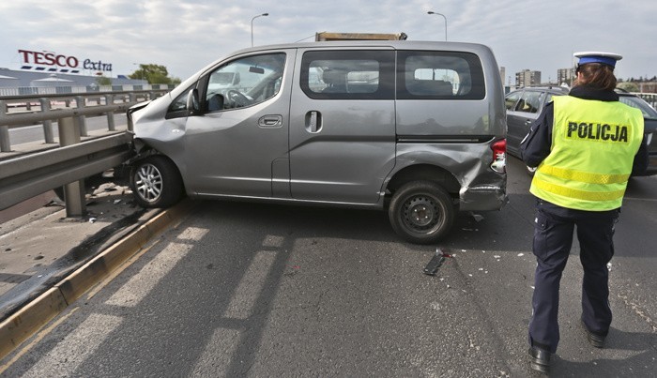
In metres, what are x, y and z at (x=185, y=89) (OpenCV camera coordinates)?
(-1.63, -1.14, 5.12)

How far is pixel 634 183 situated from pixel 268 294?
24.3ft

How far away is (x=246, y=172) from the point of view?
16.1 feet

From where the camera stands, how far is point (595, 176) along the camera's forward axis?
2584mm

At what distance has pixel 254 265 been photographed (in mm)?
4133

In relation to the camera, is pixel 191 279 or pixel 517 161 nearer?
pixel 191 279

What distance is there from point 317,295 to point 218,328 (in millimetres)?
844

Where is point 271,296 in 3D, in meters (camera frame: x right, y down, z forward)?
(-0.45, 0.86, 3.56)

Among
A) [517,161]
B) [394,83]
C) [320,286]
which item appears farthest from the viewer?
[517,161]

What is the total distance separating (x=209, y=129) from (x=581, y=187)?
3692 mm

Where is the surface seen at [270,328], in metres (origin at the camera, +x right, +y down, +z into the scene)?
(-0.40, 0.97, 3.11)

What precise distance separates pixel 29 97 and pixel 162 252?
9382 mm

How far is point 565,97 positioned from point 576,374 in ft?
5.38

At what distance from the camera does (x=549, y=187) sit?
271 cm

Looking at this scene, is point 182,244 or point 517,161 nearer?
point 182,244

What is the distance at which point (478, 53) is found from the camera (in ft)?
14.5

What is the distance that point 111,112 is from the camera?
7.36 meters

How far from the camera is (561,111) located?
8.50 feet

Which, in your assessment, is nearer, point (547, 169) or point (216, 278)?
point (547, 169)

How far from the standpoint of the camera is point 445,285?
3795 millimetres

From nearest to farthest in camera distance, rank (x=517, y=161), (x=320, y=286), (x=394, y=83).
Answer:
(x=320, y=286) < (x=394, y=83) < (x=517, y=161)

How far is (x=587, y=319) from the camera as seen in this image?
2996 mm

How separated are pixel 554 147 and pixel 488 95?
1806mm
